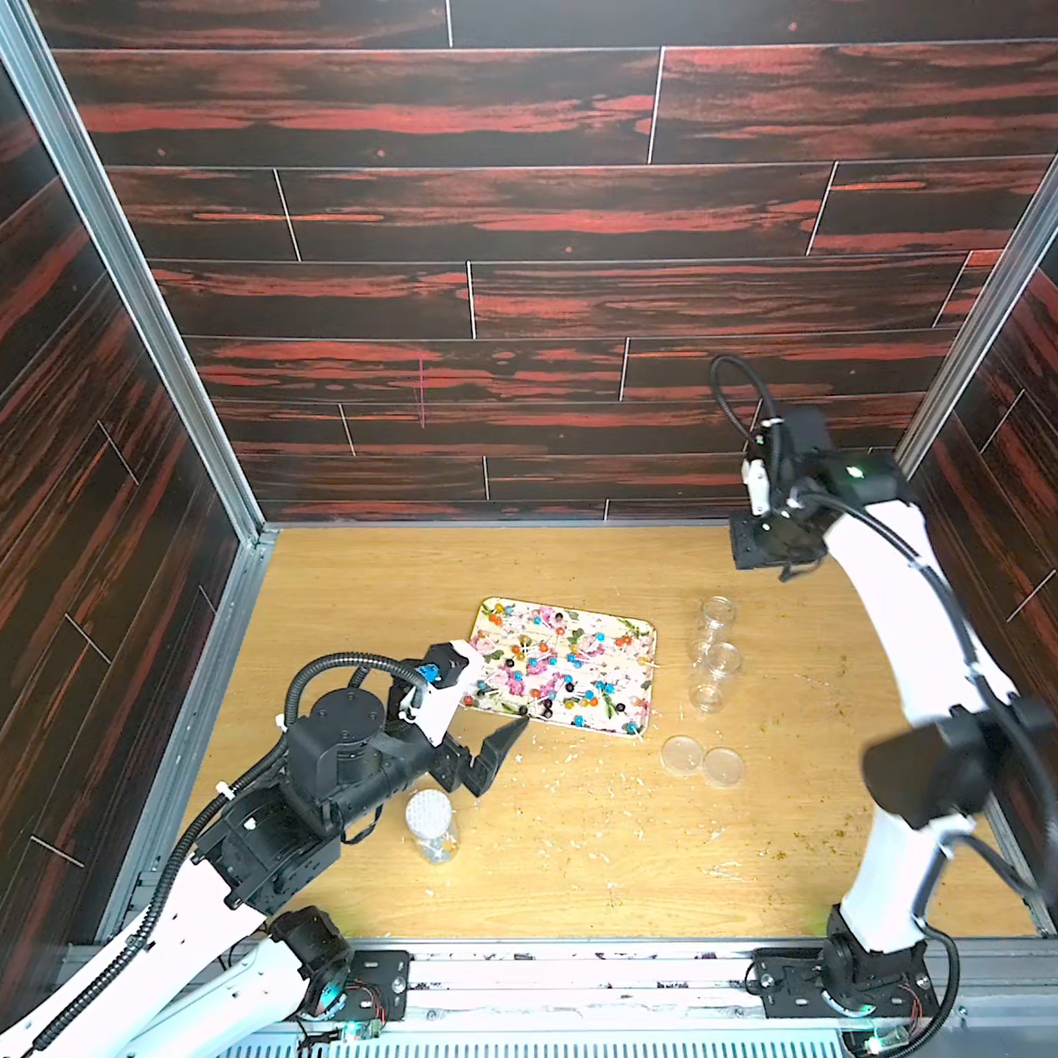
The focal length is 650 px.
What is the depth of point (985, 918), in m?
0.804
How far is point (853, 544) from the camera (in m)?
0.536
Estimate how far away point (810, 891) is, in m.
0.815
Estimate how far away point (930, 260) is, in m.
0.873
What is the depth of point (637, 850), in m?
0.853
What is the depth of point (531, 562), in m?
1.168
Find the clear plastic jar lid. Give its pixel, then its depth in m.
(681, 754), 0.934 m
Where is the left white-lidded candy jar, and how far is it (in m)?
(429, 815), 0.763 m
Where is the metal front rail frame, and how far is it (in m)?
(584, 1001), 0.744 m
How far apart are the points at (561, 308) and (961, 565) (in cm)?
72.0
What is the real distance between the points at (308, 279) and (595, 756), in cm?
77.6
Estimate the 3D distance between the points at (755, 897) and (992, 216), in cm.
92.5
